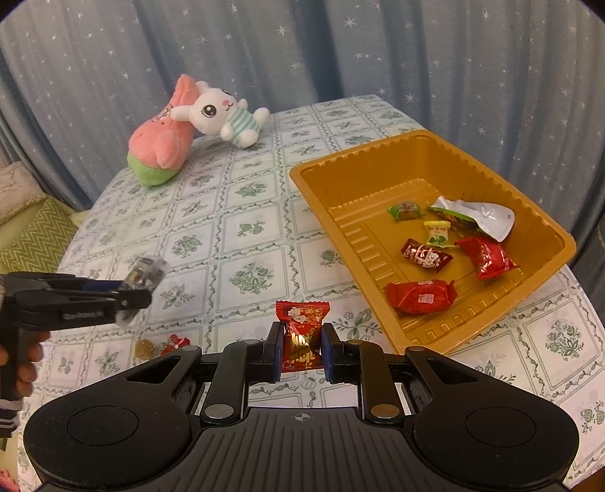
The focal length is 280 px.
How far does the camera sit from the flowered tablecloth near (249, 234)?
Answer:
0.370 meters
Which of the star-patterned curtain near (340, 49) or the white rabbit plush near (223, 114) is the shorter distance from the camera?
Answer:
the white rabbit plush
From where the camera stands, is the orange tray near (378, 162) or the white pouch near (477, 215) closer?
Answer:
the white pouch
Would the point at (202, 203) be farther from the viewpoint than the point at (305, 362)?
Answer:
yes
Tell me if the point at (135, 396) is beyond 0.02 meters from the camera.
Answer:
yes
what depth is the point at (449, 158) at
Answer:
0.314 meters
